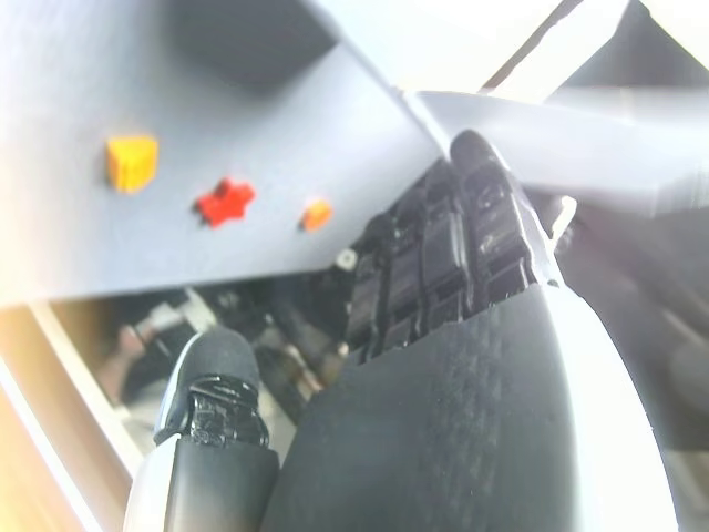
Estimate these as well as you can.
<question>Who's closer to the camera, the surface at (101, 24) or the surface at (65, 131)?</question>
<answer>the surface at (101, 24)</answer>
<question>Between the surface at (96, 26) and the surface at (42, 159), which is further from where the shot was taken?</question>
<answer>the surface at (42, 159)</answer>
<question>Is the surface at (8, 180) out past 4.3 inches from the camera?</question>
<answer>yes</answer>
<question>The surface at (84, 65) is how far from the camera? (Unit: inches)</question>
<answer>~8.1 inches</answer>
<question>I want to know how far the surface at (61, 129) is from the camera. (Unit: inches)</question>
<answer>~8.9 inches</answer>
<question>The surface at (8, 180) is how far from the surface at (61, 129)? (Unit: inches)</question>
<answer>~1.9 inches</answer>
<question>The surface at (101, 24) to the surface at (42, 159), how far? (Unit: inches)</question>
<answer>~3.9 inches</answer>
